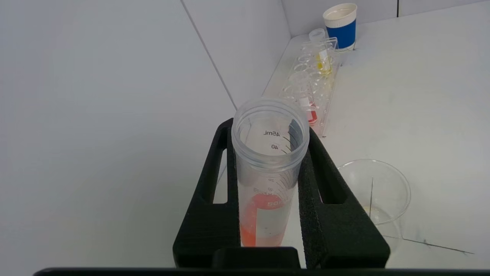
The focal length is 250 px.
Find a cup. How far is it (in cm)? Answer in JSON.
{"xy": [341, 14], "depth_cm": 60.0}
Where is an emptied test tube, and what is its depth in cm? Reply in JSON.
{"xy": [268, 179], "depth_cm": 10.5}
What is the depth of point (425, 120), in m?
0.41
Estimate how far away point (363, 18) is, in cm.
67.5
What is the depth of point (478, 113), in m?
0.38
